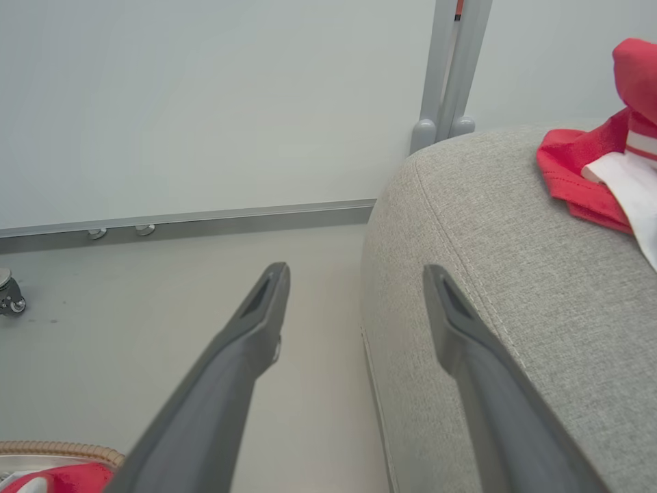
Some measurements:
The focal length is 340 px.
the grey post at 454,69 depth from viewpoint = 51.0 centimeters
the point at 636,124 depth from viewpoint = 19.4 centimeters
the caster leg at 2,297 depth from viewpoint = 56.0 centimeters
the seat at 556,307 depth from viewpoint = 16.7 centimeters
